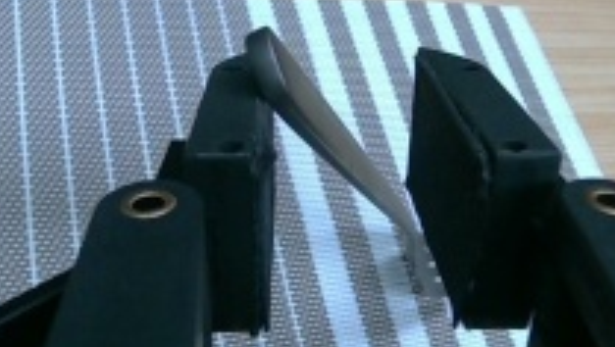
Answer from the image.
Would you say point (x=319, y=233) sits under 540 millimeters away from the camera?
a) No b) Yes
Answer:
b
What's the distance from my viewpoint to point (x=578, y=27)?
a) 333 millimeters b) 679 millimeters
Answer:
a
Depth to point (x=584, y=54), please.
a) 694 millimeters b) 1483 millimeters c) 152 millimeters d) 324 millimeters
Answer:
d
Depth to point (x=484, y=227), please.
a) 425 millimeters b) 247 millimeters c) 84 millimeters d) 144 millimeters
Answer:
c
depth from camera for point (x=598, y=16)
a) 345 millimeters b) 166 millimeters
Answer:
a
